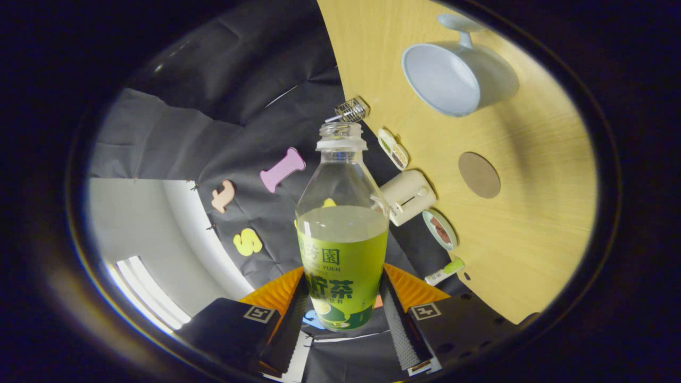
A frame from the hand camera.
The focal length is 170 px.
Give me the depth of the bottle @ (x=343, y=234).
From the viewpoint of this photo, the bottle @ (x=343, y=234) is 8.2 cm away.
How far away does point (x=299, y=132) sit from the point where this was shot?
The z-distance from the camera to point (x=299, y=132) is 86.4 cm.
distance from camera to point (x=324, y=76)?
From the lens, point (x=324, y=76) is about 77.0 cm away.
